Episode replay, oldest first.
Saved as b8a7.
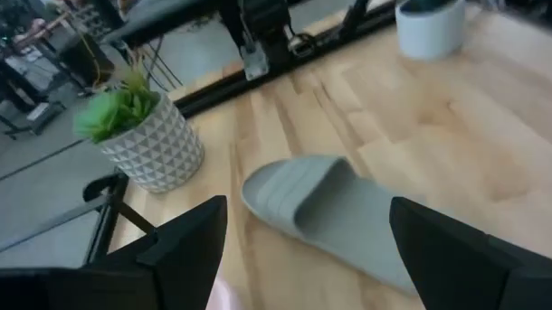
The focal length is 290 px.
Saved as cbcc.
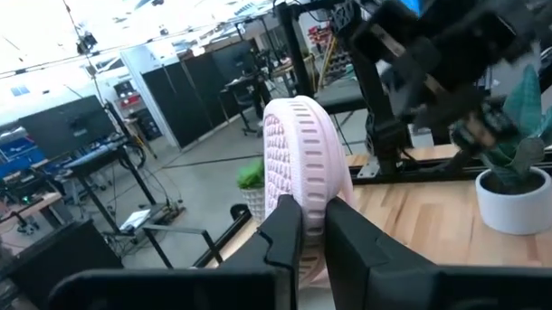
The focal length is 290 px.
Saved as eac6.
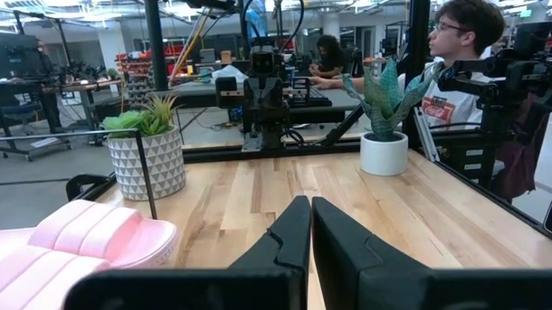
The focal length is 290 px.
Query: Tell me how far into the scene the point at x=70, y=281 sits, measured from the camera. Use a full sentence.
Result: The camera is separated from the point at x=70, y=281 by 220 millimeters.
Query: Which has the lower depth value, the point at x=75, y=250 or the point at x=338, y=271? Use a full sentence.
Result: From the camera's viewpoint, the closer of the point at x=75, y=250 and the point at x=338, y=271 is the point at x=338, y=271.
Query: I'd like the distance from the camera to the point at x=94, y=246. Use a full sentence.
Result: In camera coordinates, the point at x=94, y=246 has a depth of 265 millimeters.
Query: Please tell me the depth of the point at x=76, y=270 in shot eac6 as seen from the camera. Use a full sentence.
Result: From the lens, the point at x=76, y=270 in shot eac6 is about 230 millimeters away.
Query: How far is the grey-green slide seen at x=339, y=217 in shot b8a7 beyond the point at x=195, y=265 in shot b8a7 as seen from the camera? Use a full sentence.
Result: Relative to the point at x=195, y=265 in shot b8a7, the grey-green slide seen at x=339, y=217 in shot b8a7 is further back by 234 millimeters.
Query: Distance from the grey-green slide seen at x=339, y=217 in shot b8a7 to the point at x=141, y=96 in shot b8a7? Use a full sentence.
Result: As the crow flies, the point at x=141, y=96 in shot b8a7 to the grey-green slide seen at x=339, y=217 in shot b8a7 is 346 millimeters.
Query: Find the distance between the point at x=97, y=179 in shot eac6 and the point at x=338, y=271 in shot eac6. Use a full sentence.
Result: The distance from the point at x=97, y=179 in shot eac6 to the point at x=338, y=271 in shot eac6 is 647 millimeters.
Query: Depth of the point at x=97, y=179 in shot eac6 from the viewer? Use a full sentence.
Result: In camera coordinates, the point at x=97, y=179 in shot eac6 has a depth of 597 millimeters.
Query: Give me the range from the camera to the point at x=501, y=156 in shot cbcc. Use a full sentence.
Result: Measured from the camera, the point at x=501, y=156 in shot cbcc is 427 millimeters away.
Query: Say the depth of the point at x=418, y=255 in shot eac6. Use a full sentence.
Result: The distance from the camera to the point at x=418, y=255 in shot eac6 comes out to 325 millimeters.
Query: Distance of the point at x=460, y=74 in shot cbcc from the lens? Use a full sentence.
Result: The depth at the point at x=460, y=74 in shot cbcc is 279 millimeters.
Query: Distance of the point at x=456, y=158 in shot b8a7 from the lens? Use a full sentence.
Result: The range from the camera to the point at x=456, y=158 in shot b8a7 is 331 millimeters.
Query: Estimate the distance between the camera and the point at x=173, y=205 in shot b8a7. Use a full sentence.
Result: The camera sees the point at x=173, y=205 in shot b8a7 at a depth of 465 millimeters.
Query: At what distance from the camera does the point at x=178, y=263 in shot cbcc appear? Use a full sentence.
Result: Looking through the camera, the point at x=178, y=263 in shot cbcc is about 2346 millimeters away.
